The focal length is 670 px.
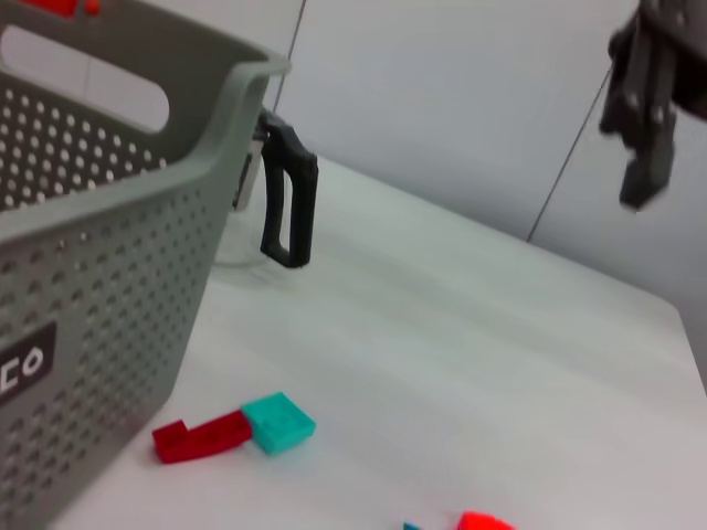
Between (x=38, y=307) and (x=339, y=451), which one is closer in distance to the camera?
(x=38, y=307)

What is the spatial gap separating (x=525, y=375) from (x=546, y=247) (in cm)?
38.4

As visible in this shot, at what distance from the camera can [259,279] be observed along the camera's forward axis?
21.22 inches

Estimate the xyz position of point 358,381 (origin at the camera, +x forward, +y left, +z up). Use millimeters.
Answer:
(452, -8, -75)

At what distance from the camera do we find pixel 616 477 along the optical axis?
451mm

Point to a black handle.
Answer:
(289, 193)

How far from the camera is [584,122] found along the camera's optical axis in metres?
0.82

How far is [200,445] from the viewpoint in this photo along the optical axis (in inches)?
13.36

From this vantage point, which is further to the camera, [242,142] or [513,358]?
[513,358]

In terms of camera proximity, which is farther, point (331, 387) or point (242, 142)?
point (331, 387)

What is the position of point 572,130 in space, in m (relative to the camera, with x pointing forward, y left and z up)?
(0.828, -0.277, 0.170)

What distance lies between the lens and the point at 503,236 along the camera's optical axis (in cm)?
86.0

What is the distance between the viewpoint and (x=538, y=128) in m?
0.84

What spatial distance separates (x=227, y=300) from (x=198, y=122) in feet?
0.59

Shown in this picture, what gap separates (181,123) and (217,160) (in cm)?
10.6

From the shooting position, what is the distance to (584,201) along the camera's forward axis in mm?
852

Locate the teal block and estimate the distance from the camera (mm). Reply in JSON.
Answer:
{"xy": [278, 422], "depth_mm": 370}

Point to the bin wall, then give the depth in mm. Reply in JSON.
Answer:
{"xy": [90, 277], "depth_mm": 220}

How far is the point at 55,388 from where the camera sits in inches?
8.99

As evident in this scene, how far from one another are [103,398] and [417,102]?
0.68 m
